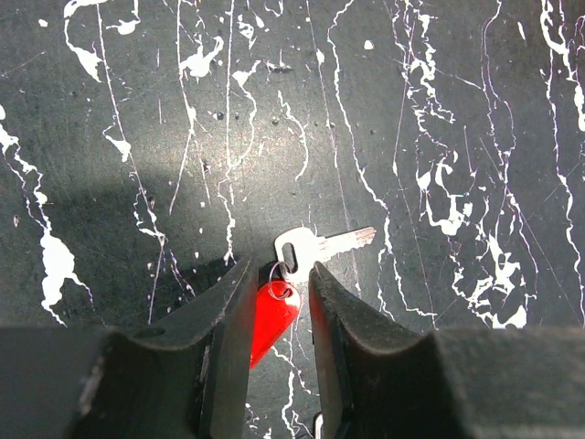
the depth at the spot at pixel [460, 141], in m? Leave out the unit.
0.195

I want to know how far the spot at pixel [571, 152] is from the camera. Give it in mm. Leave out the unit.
223

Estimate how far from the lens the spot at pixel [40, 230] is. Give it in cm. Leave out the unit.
13.5

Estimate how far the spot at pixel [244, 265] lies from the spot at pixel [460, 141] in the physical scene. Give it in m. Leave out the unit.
0.140

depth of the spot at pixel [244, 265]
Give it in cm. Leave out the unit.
13.3

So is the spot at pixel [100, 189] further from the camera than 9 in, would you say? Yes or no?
no

